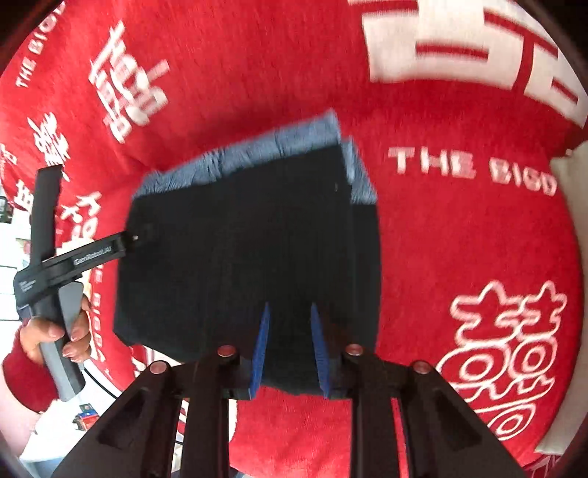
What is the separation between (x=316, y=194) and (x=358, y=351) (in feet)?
0.346

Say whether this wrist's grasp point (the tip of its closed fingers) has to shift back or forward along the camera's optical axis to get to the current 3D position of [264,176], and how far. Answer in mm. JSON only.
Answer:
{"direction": "forward", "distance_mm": 34}

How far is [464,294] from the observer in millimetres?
145

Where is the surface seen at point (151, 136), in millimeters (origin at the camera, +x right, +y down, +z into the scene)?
(-192, -158, 242)

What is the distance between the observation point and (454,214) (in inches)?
6.35

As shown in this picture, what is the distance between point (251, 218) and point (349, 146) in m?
0.090

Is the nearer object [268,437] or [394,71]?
[394,71]

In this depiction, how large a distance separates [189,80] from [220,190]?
0.127 meters

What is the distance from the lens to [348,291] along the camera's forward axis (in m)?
0.128

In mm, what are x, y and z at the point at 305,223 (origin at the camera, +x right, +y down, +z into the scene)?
(10, -17, 144)

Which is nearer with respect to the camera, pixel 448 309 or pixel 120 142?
pixel 448 309

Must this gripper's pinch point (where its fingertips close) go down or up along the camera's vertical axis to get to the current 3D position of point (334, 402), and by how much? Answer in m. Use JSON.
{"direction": "down", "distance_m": 0.099}

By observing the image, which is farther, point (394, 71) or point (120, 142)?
point (120, 142)

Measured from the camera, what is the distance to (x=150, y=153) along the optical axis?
0.283 metres

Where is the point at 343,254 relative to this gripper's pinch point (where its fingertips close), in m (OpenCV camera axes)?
(0.031, -0.034, 0.005)

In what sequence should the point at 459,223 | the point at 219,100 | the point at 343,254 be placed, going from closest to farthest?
1. the point at 343,254
2. the point at 459,223
3. the point at 219,100

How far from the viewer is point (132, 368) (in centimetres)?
31.5

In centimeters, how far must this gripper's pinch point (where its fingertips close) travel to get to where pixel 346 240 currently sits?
5.5

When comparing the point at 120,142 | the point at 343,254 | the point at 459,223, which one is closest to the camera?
the point at 343,254

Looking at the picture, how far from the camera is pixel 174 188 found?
201mm

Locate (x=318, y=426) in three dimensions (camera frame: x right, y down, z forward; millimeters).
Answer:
(27, 166, 165)

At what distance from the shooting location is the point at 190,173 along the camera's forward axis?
0.637 feet

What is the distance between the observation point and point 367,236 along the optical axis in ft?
0.453

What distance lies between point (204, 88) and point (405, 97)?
199 millimetres

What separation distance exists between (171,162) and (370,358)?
15.02 inches

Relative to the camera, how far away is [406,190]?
183mm

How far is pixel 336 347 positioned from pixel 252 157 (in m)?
0.151
